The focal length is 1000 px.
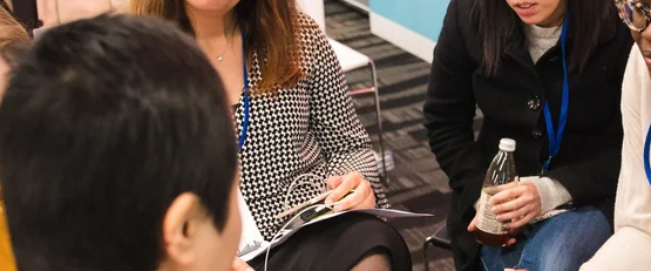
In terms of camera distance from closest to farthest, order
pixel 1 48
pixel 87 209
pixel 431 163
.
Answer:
1. pixel 87 209
2. pixel 1 48
3. pixel 431 163

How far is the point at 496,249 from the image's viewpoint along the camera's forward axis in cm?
240

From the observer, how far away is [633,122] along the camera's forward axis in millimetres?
2057

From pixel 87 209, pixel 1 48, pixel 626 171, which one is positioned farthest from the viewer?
pixel 626 171

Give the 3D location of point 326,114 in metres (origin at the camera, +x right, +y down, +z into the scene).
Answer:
(0.01, -0.06, 2.63)

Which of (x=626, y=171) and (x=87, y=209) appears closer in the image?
(x=87, y=209)

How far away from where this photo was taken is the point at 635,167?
2.08m

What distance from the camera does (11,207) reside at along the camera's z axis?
1.03 m

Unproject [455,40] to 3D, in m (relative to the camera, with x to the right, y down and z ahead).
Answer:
(0.34, -0.25, 2.60)

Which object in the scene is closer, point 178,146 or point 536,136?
point 178,146

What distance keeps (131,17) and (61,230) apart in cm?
24

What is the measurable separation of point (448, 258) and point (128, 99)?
9.14 ft

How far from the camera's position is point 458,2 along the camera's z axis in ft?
8.59

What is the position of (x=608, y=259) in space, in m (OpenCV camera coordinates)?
(0.58, 0.26, 2.02)

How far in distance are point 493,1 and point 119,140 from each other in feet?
5.50

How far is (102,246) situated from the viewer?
3.28ft

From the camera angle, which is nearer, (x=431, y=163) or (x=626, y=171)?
(x=626, y=171)

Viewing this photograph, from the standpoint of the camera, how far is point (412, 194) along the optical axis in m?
4.18

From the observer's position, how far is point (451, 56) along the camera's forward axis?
2.61 m

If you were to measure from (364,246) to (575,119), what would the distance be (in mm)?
630

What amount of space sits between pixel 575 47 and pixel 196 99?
5.13 feet

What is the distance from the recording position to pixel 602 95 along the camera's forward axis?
2.40 metres

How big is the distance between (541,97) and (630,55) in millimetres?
339
